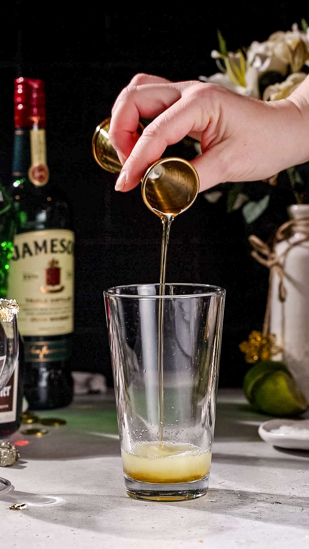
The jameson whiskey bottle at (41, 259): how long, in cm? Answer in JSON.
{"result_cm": 29.5}
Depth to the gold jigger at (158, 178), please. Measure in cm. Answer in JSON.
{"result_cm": 75.0}
